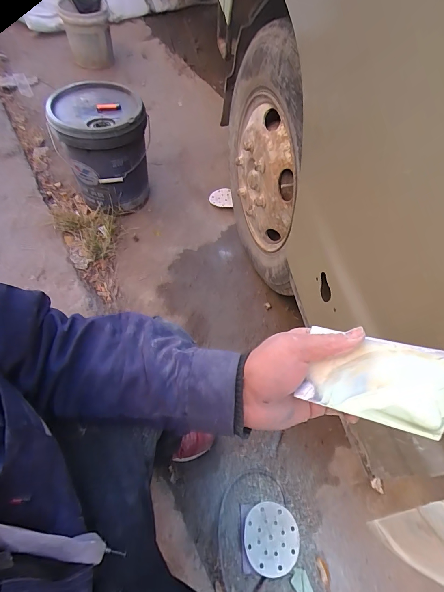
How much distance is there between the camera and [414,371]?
0.27m

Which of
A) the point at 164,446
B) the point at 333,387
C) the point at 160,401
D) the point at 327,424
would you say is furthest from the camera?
the point at 327,424

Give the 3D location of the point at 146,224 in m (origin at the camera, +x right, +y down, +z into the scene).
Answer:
(-0.312, -0.297, 1.331)

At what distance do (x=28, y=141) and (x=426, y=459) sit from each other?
74.77 inches

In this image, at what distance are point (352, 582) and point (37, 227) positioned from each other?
1.44m

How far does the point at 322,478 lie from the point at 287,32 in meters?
1.09

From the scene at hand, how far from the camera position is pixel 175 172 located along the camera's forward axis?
59.00 inches

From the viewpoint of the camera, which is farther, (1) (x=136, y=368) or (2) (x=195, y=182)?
(2) (x=195, y=182)

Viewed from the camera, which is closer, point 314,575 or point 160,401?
point 160,401

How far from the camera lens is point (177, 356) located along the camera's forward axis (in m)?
0.33

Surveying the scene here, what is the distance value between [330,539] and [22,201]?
1.54 meters

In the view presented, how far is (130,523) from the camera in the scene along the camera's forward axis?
15.85 inches

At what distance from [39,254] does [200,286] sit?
1.984 ft

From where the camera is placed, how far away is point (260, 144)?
0.87 m

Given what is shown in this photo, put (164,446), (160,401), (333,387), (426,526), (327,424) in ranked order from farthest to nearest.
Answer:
(327,424) → (164,446) → (426,526) → (160,401) → (333,387)

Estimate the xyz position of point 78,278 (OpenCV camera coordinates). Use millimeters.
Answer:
(-503, -62, 1125)

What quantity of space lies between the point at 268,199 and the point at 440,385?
27.88 inches

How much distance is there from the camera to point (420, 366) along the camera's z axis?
0.27 meters

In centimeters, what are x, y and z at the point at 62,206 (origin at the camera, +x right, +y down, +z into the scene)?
(-65.6, -36.7, 132.3)

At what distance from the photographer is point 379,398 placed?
272 millimetres

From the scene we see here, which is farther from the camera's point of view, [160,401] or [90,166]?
[90,166]

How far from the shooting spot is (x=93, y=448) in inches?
16.11

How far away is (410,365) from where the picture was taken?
277mm
